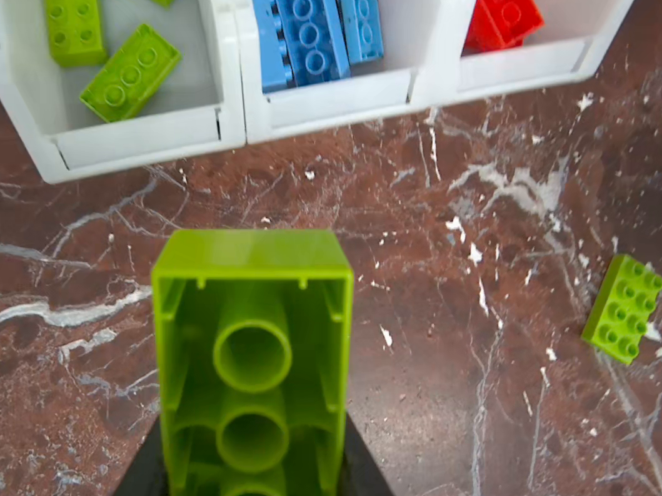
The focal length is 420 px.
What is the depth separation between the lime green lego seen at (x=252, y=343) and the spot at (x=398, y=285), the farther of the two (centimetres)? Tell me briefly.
Approximately 22.6 cm.
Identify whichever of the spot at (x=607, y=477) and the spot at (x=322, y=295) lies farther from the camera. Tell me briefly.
The spot at (x=607, y=477) is more distant.
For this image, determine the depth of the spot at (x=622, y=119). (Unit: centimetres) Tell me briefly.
Its depth is about 35.7 cm.
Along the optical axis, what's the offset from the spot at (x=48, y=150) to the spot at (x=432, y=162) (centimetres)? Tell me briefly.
Depth difference is 11.1 cm.
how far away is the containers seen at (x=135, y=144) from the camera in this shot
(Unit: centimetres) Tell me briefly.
I'd say 22.2 cm.
